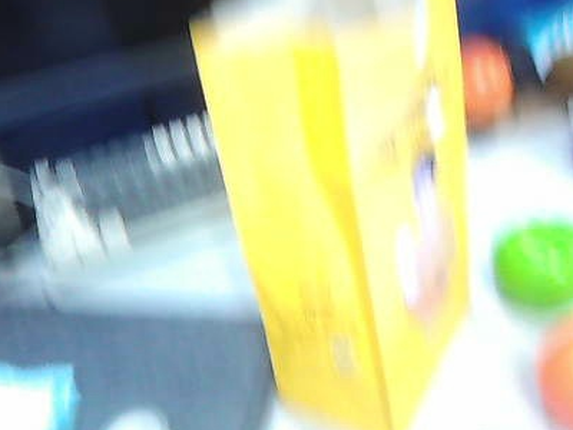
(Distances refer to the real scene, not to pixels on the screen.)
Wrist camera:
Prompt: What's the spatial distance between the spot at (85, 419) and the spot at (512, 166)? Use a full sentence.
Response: Between the spot at (85, 419) and the spot at (512, 166), the distance is 46.2 centimetres.

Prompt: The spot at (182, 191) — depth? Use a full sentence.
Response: From where the picture was taken, the spot at (182, 191) is about 63.7 centimetres away.

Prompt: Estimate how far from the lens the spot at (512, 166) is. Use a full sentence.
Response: The camera sees the spot at (512, 166) at a depth of 66.1 centimetres.

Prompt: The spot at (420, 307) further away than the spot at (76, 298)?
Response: No

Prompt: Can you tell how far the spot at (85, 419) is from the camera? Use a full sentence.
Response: The range from the camera to the spot at (85, 419) is 45.0 centimetres.

